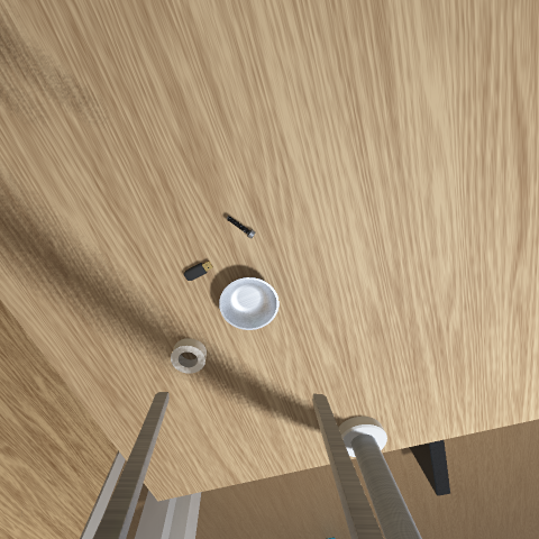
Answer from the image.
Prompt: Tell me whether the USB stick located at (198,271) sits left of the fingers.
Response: yes

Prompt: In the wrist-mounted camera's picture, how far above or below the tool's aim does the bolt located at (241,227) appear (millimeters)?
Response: 5 mm up

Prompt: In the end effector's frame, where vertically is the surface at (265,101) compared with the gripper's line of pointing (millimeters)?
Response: 155 mm up

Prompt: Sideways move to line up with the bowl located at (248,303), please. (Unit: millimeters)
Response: 9 mm right

